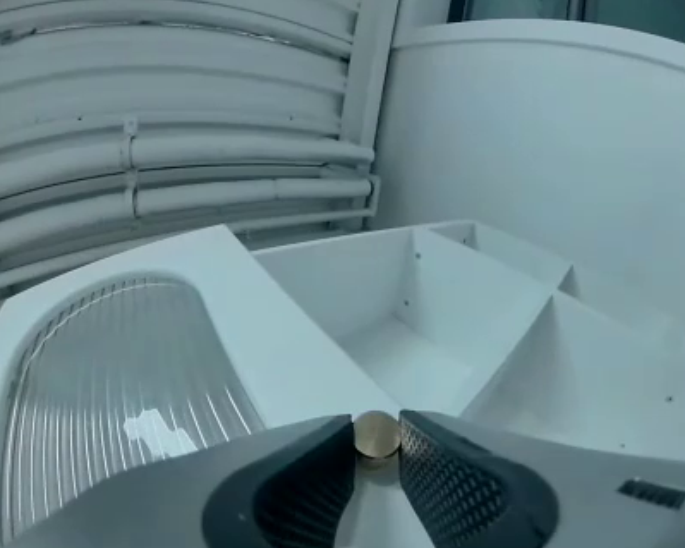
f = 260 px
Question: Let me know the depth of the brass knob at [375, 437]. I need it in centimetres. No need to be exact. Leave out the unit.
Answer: 10

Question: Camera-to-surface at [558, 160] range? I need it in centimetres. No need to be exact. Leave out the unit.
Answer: 69

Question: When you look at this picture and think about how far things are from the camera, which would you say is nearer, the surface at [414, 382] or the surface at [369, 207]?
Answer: surface at [414, 382]

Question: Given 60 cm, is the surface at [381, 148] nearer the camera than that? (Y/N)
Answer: N

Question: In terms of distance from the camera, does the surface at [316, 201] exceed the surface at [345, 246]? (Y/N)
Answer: Y

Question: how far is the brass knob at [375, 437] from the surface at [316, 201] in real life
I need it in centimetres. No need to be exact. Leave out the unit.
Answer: 111

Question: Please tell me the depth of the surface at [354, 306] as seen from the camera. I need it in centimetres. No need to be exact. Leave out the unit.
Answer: 54

